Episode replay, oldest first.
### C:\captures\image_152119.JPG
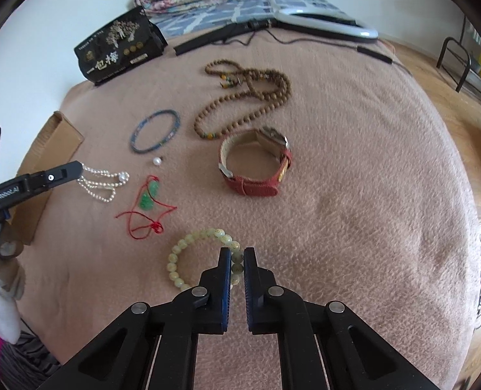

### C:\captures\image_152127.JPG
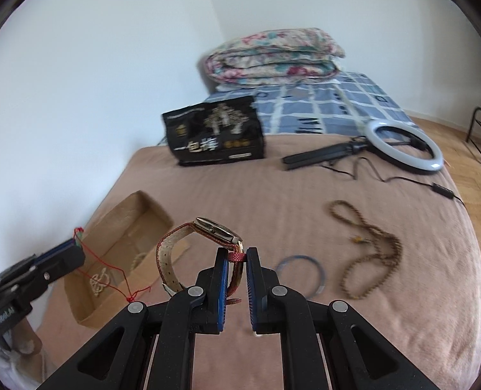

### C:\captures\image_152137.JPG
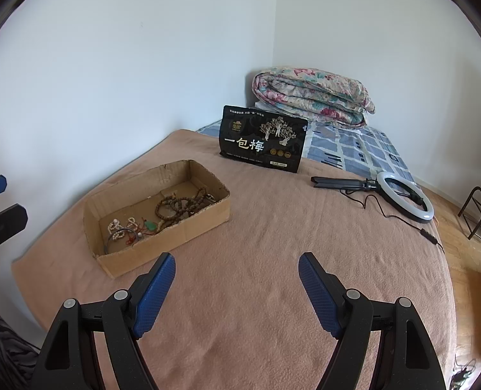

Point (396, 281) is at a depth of 260 mm.
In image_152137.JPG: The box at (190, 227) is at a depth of 306 mm.
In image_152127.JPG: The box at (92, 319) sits 192 mm from the camera.
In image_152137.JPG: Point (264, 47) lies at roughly 1125 mm from the camera.
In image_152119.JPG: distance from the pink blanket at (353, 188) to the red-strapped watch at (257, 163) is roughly 85 mm
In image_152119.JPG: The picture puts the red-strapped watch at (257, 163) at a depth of 168 mm.
